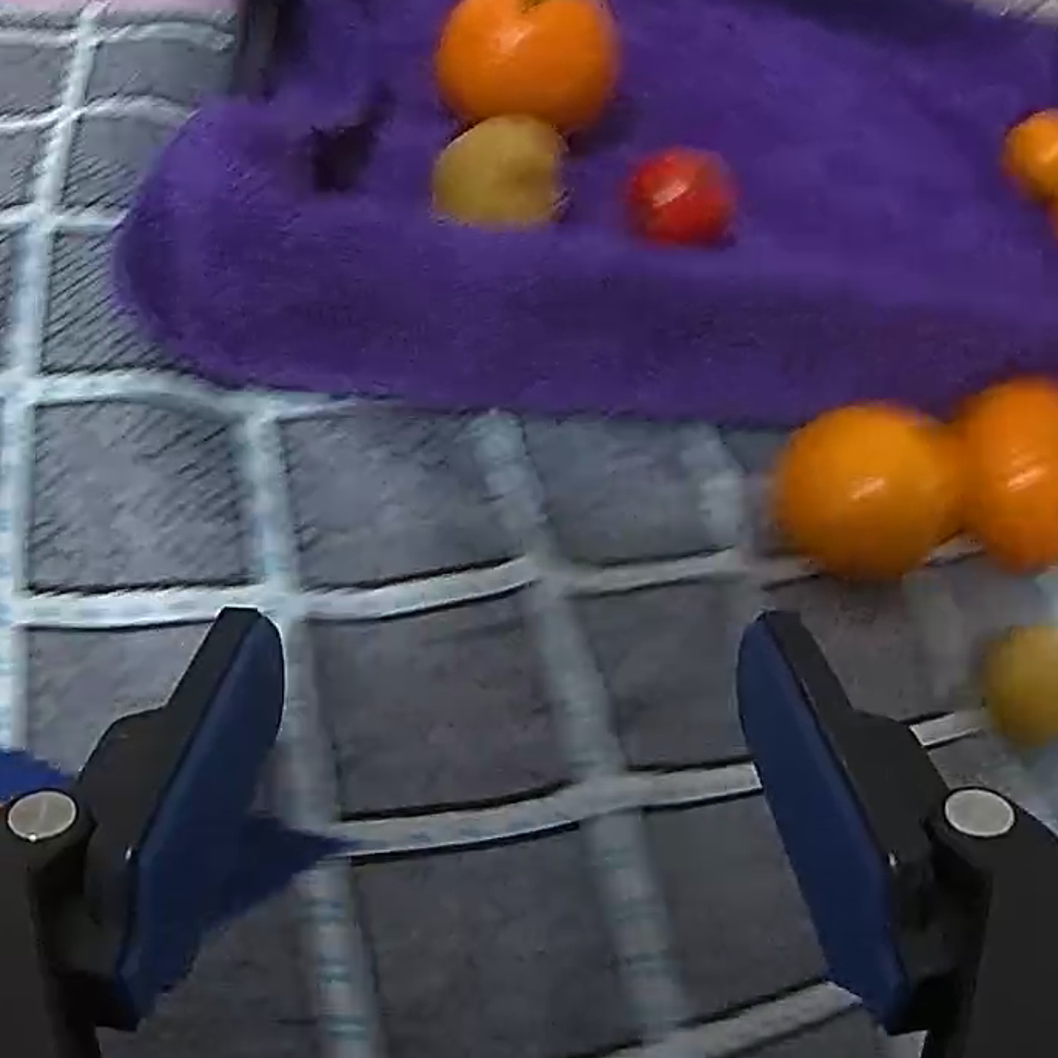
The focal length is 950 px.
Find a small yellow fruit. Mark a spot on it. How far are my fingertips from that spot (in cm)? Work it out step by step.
Where the fingertips would meet: pixel (512, 637), depth ≈ 13.1 cm
Small yellow fruit: pixel (498, 175), depth ≈ 18.0 cm
Forward = object depth - fingertip depth = 18.0 - 13.1 = 4.9 cm
Right of the fingertips ≈ -0.3 cm
Down from the fingertips ≈ -7.6 cm
Total distance = √(forward² + right² + down²) = √(4.9² + (-0.3)² + (-7.6)²) = 9.0 cm
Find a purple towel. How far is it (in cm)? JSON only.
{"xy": [858, 56], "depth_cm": 32.6}
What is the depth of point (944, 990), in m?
0.059
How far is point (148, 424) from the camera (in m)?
0.146
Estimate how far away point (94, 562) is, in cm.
12.9
